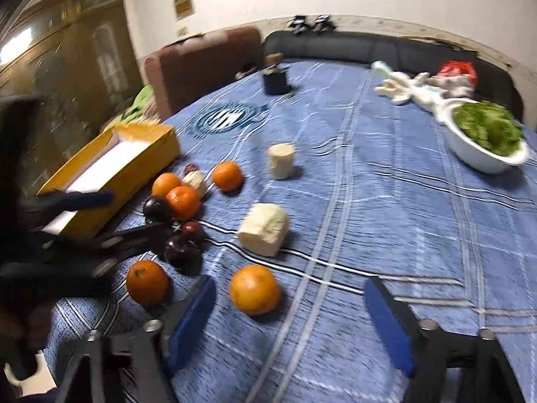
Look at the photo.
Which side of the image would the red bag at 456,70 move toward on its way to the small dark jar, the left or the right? left
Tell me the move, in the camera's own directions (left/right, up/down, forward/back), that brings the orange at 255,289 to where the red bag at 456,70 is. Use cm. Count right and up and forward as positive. (+76.1, +69.3, +53.2)
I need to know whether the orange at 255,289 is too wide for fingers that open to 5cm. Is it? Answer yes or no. no
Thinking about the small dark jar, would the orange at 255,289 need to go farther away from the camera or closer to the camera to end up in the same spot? farther
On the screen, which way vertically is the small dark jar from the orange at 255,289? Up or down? up
